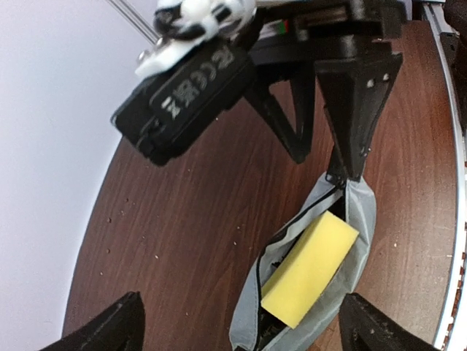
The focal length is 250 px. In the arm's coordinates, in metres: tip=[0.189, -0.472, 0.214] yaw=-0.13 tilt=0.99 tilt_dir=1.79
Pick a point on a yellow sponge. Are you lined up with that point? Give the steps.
Yellow sponge: at (302, 277)
Where the gripper would land if it went straight down: (295, 305)
Gap right in the image ≈ 0.005 m
Gap up in the image ≈ 0.020 m
Image right, in the arm's axes = (cos(yaw), sin(yaw)) = (cos(-0.13), sin(-0.13)) = (0.992, -0.130)
Image up, in the arm's axes = (-sin(yaw), cos(yaw)) = (0.130, 0.992)
Move = gap right * image right + gap up * image up = 0.005 * (0.992, -0.130) + 0.020 * (0.130, 0.992) = (0.008, 0.019) m
New position = tip + move = (0.189, -0.472) + (0.008, 0.019) = (0.197, -0.453) m
Length of the move = sqrt(0.008^2 + 0.019^2) = 0.021 m
Lined up (within 0.02 m)? 0.021 >= 0.02, so no
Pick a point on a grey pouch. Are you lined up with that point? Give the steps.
Grey pouch: at (253, 332)
Where the gripper would land if it went straight down: (295, 305)
Gap right in the image ≈ -0.040 m
Gap up in the image ≈ -0.022 m
Image right, in the arm's axes = (cos(yaw), sin(yaw)) = (cos(-0.13), sin(-0.13)) = (0.992, -0.130)
Image up, in the arm's axes = (-sin(yaw), cos(yaw)) = (0.130, 0.992)
Move = gap right * image right + gap up * image up = -0.040 * (0.992, -0.130) + (-0.022) * (0.130, 0.992) = (-0.043, -0.017) m
New position = tip + move = (0.189, -0.472) + (-0.043, -0.017) = (0.146, -0.489) m
Length of the move = sqrt((-0.043)^2 + (-0.017)^2) = 0.046 m
Lined up (within 0.02 m)? 0.046 >= 0.02, so no
